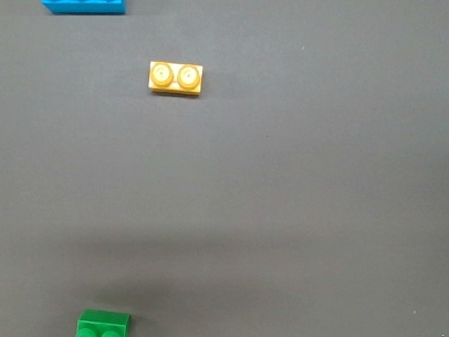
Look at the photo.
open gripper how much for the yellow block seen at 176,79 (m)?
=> 0.033m wide.
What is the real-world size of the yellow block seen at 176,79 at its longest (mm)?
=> I'd say 61mm.
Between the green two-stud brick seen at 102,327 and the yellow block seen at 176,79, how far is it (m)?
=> approx 0.322m
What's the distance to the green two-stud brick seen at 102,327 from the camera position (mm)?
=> That's 546mm.
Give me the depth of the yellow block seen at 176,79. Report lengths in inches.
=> It's roughly 19.6in from the lens.
